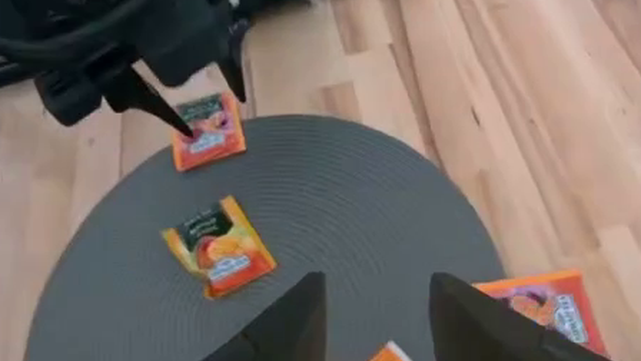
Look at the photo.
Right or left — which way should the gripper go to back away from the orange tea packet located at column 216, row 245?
Right.
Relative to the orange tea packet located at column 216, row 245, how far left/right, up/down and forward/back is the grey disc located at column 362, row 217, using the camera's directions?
Right: 0.115 metres, then up: 0.023 metres, then back: 0.004 metres.
